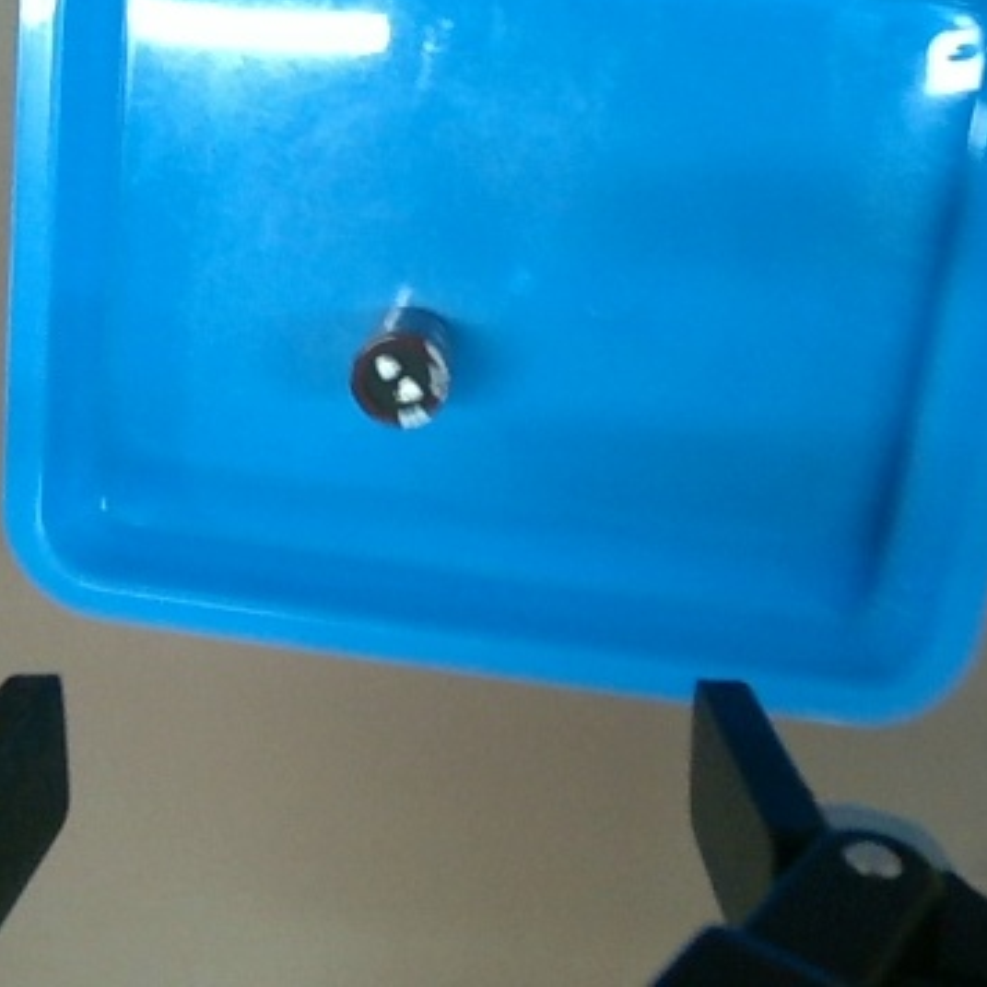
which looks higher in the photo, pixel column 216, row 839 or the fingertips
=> the fingertips
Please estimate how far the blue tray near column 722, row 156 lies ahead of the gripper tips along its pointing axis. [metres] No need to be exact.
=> about 0.20 m
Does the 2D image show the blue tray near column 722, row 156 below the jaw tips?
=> no
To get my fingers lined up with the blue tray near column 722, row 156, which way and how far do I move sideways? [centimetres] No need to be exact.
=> 10 cm to the right
